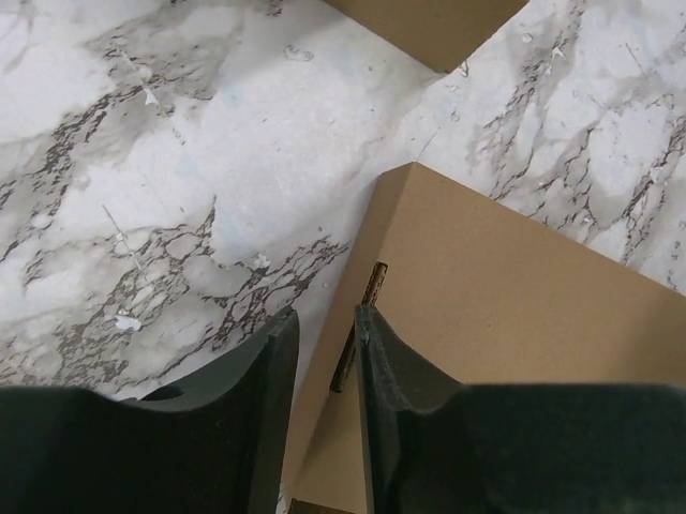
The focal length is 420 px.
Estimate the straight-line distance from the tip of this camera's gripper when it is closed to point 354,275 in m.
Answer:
0.03

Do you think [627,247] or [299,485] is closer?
[299,485]

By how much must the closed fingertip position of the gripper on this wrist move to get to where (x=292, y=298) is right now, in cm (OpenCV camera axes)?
(-1.6, -0.3, 2.8)

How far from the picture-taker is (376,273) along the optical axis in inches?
5.93

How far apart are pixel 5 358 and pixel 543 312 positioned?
0.661 ft

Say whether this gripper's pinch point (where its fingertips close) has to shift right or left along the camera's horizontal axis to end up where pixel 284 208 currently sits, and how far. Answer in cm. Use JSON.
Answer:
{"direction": "left", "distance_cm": 1.9}

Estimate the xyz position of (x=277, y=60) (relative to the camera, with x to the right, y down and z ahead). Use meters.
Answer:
(-0.029, -0.083, 0.172)

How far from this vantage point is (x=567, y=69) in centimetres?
21.6

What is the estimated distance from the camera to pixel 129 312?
15.9cm

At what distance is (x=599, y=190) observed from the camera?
22.5 centimetres

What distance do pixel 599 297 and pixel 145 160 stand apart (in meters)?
0.19

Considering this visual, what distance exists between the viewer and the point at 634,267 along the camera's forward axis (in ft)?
0.77

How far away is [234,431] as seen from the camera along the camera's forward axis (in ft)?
0.21

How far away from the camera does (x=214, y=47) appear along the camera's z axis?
0.16 m

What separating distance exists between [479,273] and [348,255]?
56 mm

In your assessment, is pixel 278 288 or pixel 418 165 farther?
pixel 278 288

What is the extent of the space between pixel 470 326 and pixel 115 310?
0.441 feet

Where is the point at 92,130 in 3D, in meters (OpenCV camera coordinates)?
(-0.093, -0.049, 0.153)

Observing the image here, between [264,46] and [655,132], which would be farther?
[655,132]

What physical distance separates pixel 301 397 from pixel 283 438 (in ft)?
0.18

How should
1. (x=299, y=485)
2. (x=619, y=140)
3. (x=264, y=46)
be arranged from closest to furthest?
(x=299, y=485) → (x=264, y=46) → (x=619, y=140)

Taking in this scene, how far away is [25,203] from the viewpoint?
0.15 meters

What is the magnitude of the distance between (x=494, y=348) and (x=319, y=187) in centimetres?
9.6

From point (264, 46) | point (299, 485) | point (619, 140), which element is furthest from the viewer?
point (619, 140)

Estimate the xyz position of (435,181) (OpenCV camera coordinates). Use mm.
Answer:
(32, -30, 154)

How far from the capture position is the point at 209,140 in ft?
0.54

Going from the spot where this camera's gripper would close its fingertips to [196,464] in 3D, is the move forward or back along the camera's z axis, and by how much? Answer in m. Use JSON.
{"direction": "back", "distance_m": 0.095}
